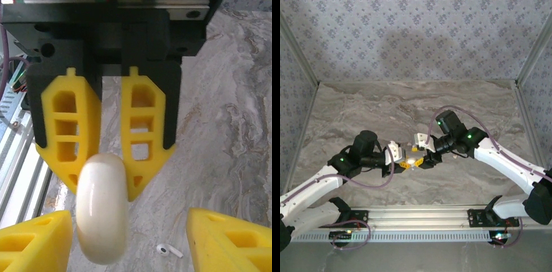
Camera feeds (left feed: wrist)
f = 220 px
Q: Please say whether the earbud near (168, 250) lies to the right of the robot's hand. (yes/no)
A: yes
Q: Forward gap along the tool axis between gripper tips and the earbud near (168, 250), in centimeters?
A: about 11.4 cm
